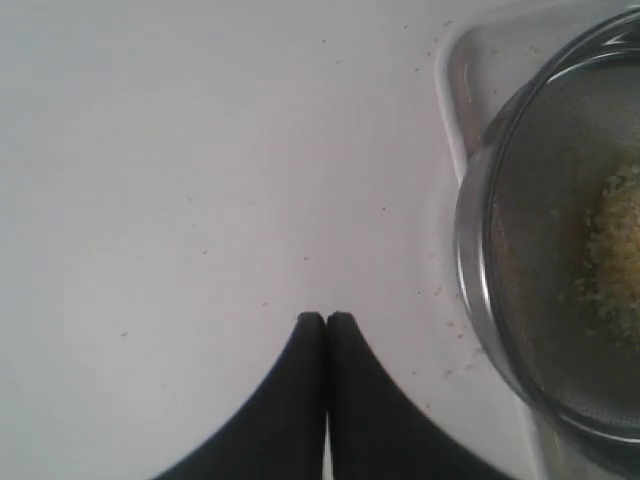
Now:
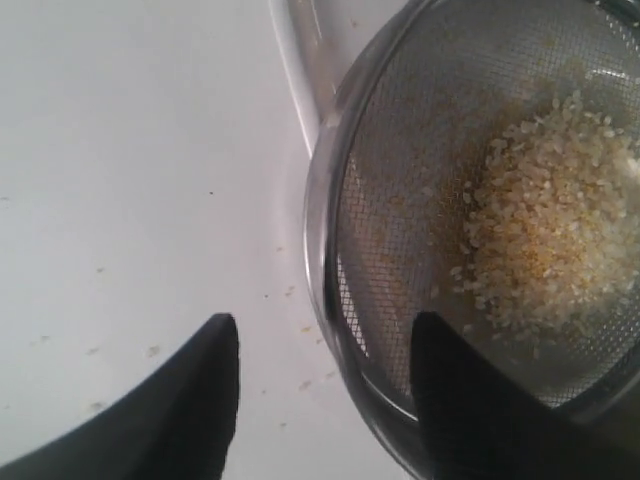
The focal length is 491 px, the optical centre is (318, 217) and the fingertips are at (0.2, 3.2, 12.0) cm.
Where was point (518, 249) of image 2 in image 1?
[634, 265]
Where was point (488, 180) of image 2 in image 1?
[605, 208]
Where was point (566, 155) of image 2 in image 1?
out of view
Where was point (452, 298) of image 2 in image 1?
[577, 306]
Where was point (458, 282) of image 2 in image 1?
[582, 292]
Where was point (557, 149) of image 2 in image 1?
out of view
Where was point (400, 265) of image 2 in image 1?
[531, 275]
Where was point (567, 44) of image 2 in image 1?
out of view
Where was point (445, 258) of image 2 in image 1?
[569, 271]
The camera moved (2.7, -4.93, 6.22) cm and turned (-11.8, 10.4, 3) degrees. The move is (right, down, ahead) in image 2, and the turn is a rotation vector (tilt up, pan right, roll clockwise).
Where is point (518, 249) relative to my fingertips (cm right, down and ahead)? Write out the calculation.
Match in image 1: (634, 265)
Lens distortion: small
Without the rotation = (634, 265) rotated by (11.8, -10.4, -3) degrees = (520, 151)
Disparity in y = 151 − 249 = -98 px
Pixels from centre = 151 − 217 = -66 px
Depth = (focal length × move down − pixels from centre × move ahead) / disparity = (491 × (-4.93) − (-66) × 6.22) / (-98) = (-2420.63 − (-410.52)) / (-98) = -2010.11 / (-98) = 20.5 cm
Right of the camera = (x − centre x) × depth / focal length = (518 − 318) × 20.5 / 491 = 8.4 cm
Down from the camera = (y − centre y) × depth / focal length = (249 − 217) × 20.5 / 491 = 1.3 cm
Offset = (right, down, depth) − fingertips = (8.4, 1.3, 20.5) − (0.2, 3.2, 12.0) = (8.2, -1.9, 8.5) cm
Between the fingers? no
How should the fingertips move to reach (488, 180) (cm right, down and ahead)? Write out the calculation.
Match in image 1: (605, 208)
Lens distortion: small
Without the rotation = (605, 208) rotated by (11.8, -10.4, -3) degrees = (498, 98)
Disparity in y = 98 − 180 = -82 px
Pixels from centre = 98 − 217 = -119 px
Depth = (focal length × move down − pixels from centre × move ahead) / disparity = (491 × (-4.93) − (-119) × 6.22) / (-82) = (-2420.63 − (-740.18)) / (-82) = -1680.45 / (-82) = 20.5 cm
Right of the camera = (x − centre x) × depth / focal length = (488 − 318) × 20.5 / 491 = 7.1 cm
Down from the camera = (y − centre y) × depth / focal length = (180 − 217) × 20.5 / 491 = -1.5 cm
Offset = (right, down, depth) − fingertips = (7.1, -1.5, 20.5) − (0.2, 3.2, 12.0) = (6.9, -4.7, 8.5) cm
Between the fingers? no
